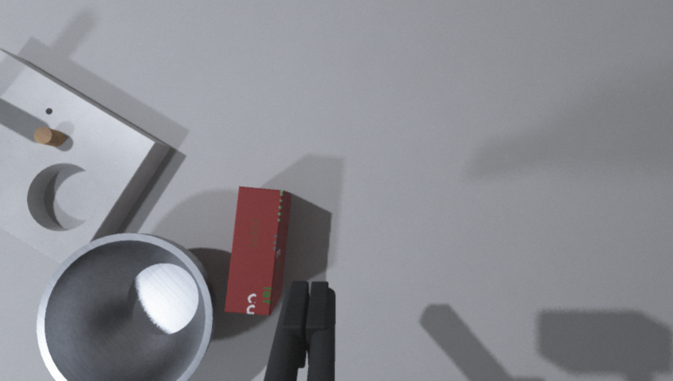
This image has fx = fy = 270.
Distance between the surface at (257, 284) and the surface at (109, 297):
0.107 m
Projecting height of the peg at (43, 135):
0.008 m
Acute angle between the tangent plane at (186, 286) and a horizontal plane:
0°
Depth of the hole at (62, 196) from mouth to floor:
0.010 m
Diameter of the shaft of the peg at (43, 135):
0.011 m
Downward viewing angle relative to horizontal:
86°
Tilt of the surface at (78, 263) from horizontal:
80°
